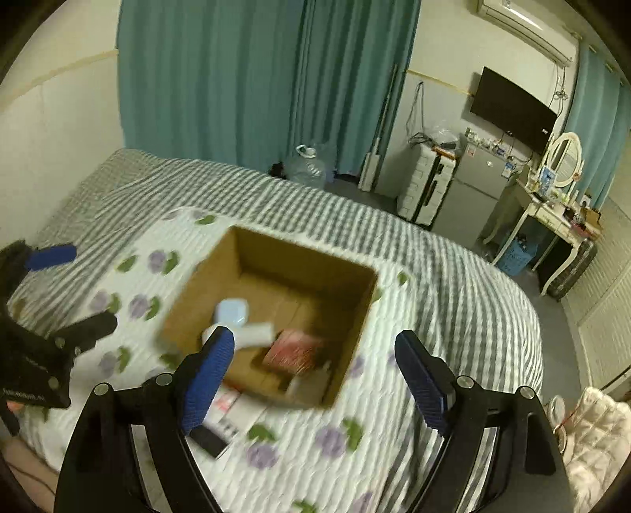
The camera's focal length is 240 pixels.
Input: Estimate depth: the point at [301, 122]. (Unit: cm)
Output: 195.4 centimeters
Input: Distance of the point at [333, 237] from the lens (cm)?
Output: 48.4 centimeters
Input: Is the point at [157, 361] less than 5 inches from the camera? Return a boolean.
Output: false
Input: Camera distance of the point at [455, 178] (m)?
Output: 1.391 meters
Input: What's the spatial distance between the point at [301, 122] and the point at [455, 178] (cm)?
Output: 141.2 centimeters
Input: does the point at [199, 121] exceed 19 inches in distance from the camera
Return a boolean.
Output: true
